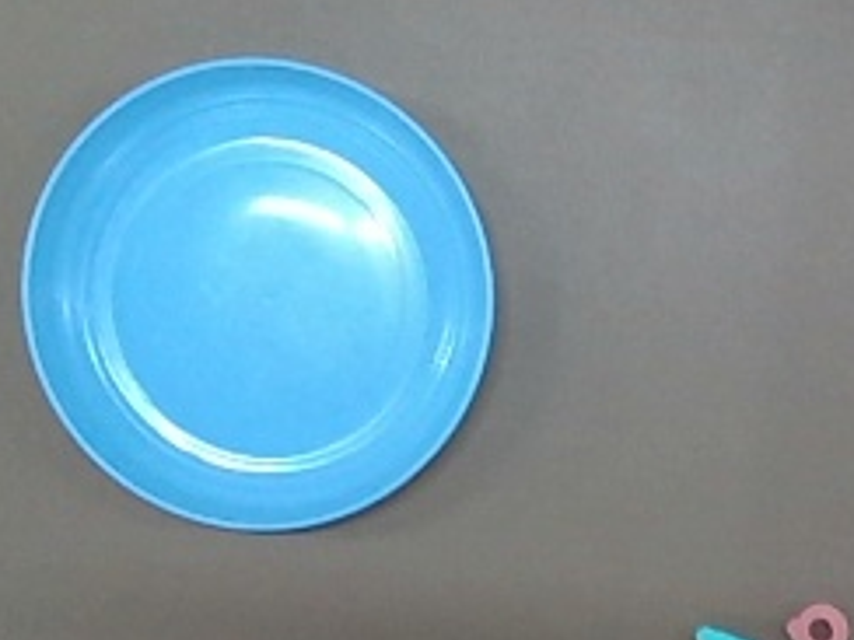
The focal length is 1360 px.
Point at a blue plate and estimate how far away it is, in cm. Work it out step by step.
Location: (253, 250)
Endpoints: (259, 61), (259, 529)
Size in pixels = 529 - 61 = 468 px
True size ≈ 19.9 cm
Distance from the camera = focal length * true size / size in pixels = 1360 * 19.9 / 468 = 57.8 cm
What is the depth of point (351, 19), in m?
0.590
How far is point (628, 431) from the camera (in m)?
0.609
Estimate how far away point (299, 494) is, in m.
0.593
